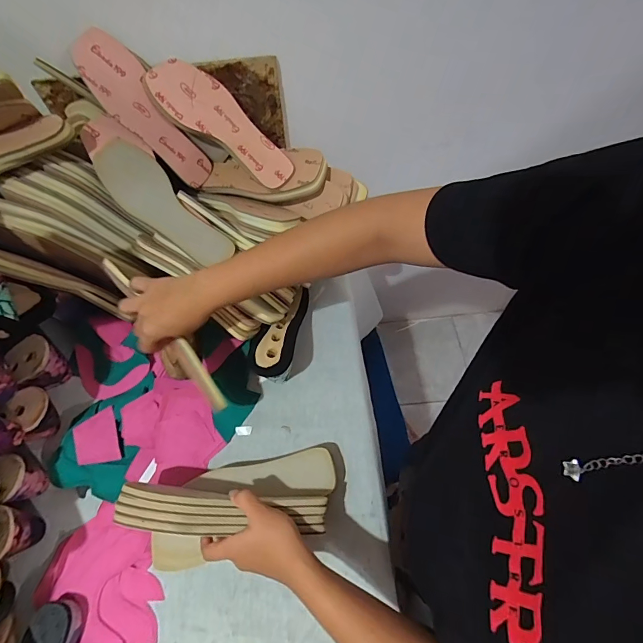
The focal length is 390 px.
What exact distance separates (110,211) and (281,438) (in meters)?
0.42

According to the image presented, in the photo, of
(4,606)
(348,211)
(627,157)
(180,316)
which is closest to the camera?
(627,157)

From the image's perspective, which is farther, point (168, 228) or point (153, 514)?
point (168, 228)

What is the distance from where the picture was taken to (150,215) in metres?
0.53

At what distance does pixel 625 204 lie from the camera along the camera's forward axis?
20.7 cm

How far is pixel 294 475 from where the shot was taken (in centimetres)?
50.6

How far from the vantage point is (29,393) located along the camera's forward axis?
0.52 m

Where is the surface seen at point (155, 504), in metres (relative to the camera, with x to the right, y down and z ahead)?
(-0.181, 0.197, 0.426)

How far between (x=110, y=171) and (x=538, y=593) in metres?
0.61

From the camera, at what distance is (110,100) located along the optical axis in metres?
0.51

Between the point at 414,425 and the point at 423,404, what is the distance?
0.08 metres

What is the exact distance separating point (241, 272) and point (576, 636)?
35.0 centimetres

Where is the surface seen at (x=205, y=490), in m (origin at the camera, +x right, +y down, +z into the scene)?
(-0.150, 0.214, 0.503)

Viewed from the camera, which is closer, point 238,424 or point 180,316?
point 180,316

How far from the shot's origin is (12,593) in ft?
1.59

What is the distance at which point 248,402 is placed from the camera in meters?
0.59

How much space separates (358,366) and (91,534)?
0.43 meters

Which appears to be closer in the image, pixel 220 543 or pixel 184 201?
pixel 220 543

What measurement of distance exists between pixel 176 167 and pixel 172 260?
0.519ft

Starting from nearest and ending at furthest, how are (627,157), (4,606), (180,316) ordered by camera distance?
(627,157)
(180,316)
(4,606)

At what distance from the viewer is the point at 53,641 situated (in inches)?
17.56

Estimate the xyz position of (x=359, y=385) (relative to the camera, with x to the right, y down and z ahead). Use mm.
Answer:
(57, 99, 609)

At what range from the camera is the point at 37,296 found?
1.785ft
